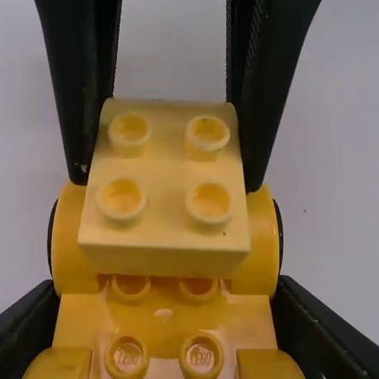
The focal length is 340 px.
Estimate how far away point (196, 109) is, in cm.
8.2
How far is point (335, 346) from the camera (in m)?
0.062
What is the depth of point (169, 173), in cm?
7.2
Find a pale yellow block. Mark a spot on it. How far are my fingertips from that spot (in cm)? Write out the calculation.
Where the fingertips would meet: pixel (166, 297), depth ≈ 9.5 cm
Pale yellow block: pixel (162, 191), depth ≈ 7.0 cm
Ahead = object depth - fingertip depth = 7.0 - 9.5 = -2.5 cm
Right of the fingertips ≈ -0.1 cm
Down from the fingertips ≈ -3.1 cm
Straight-line distance = sqrt(ahead^2 + right^2 + down^2) = sqrt((-2.5)^2 + (-0.1)^2 + (-3.1)^2) = 4.0 cm
